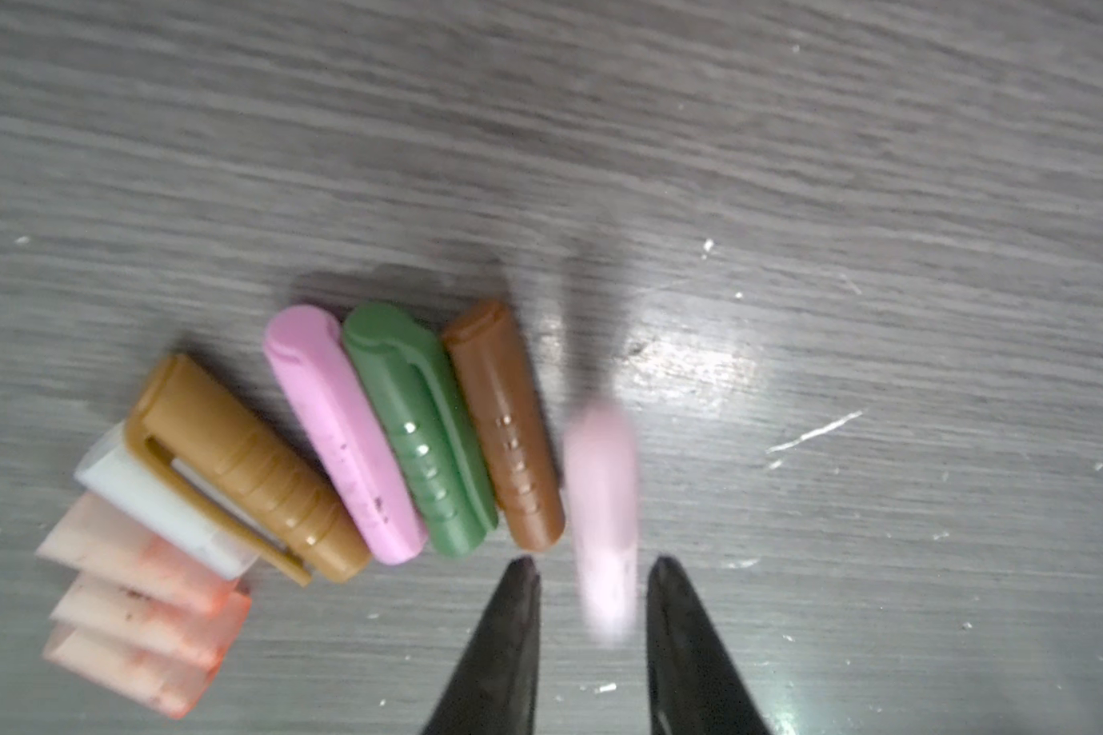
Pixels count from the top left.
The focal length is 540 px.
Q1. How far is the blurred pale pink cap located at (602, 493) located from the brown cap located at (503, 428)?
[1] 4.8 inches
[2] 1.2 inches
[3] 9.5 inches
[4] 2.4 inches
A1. 2

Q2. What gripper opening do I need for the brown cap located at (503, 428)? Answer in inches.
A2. 0.5 inches.

